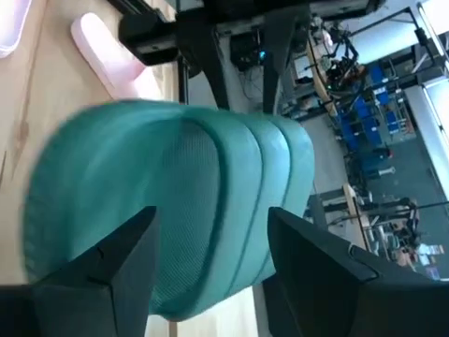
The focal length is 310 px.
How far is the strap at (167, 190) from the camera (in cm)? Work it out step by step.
Real size ≈ 8.3 cm
Opposite edges: (152, 314), (179, 105)
Apparent size = √((179 - 152)² + (314 - 105)²) = 211 px
Distance = focal length × real size / apparent size = 310 × 8.3 / 211 = 12.2 cm
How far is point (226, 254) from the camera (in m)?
0.122
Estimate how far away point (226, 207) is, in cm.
11.6
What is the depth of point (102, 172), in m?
0.098
